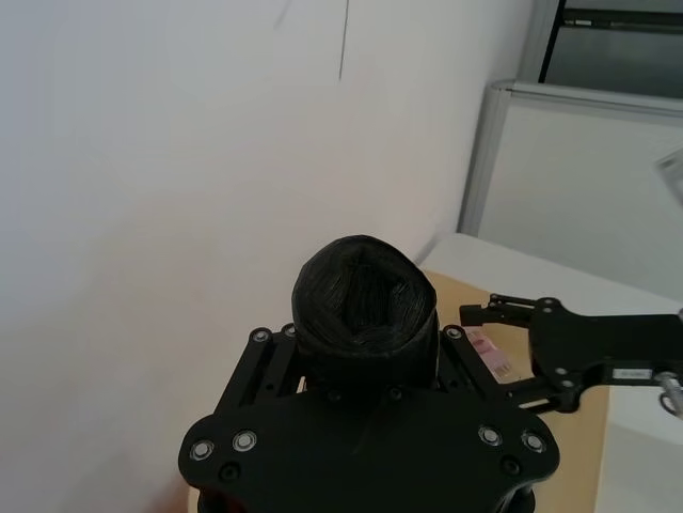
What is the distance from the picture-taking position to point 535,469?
3.71 inches

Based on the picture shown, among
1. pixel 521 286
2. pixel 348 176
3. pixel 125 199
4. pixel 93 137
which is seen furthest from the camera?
pixel 521 286

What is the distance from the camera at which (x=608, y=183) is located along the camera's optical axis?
643 mm

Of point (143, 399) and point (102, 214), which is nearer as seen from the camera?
point (102, 214)

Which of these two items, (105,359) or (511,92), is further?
(511,92)

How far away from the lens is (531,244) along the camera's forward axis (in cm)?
73.6

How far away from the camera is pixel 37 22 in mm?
141

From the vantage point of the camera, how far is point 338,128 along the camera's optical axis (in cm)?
32.1

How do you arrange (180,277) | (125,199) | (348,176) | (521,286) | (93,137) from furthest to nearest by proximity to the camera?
(521,286)
(348,176)
(180,277)
(125,199)
(93,137)

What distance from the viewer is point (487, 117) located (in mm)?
667

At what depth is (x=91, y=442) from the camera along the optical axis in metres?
0.219

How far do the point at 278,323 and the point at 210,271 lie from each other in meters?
0.103

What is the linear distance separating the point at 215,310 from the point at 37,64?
16.2 centimetres

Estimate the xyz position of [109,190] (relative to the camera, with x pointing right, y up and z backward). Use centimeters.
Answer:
(-10.1, 2.9, -18.2)

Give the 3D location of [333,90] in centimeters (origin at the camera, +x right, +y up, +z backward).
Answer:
(-0.5, 11.9, -29.9)

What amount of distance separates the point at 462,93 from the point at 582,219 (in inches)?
12.14

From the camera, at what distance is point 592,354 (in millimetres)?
260

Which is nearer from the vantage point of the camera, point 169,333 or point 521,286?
point 169,333

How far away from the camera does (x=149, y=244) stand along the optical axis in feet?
0.687

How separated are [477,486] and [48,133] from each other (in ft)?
0.590

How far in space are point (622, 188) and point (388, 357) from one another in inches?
27.06

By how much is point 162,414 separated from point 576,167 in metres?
0.663

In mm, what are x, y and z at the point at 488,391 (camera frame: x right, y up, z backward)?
(45, -41, -129)
